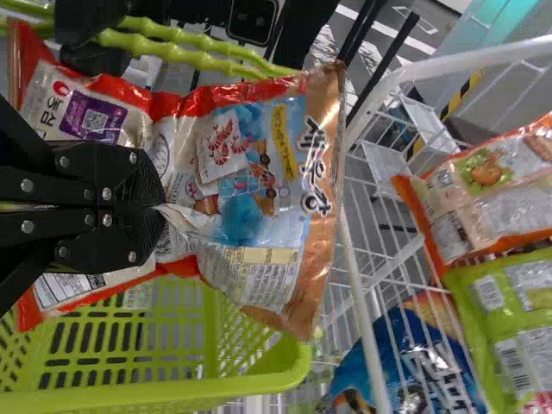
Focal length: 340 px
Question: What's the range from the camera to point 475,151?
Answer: 450 mm

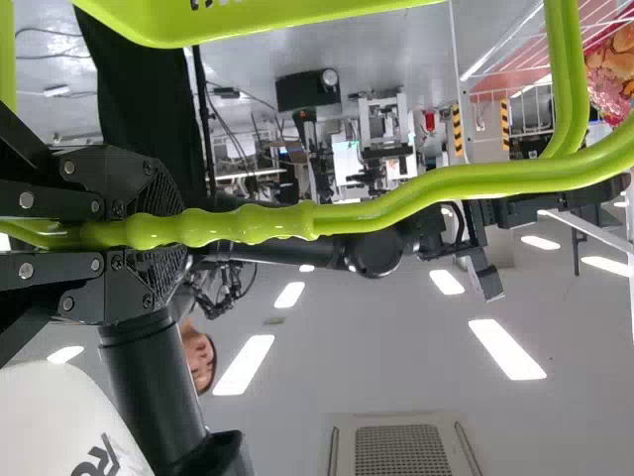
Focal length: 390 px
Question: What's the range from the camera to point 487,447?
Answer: 2329 mm

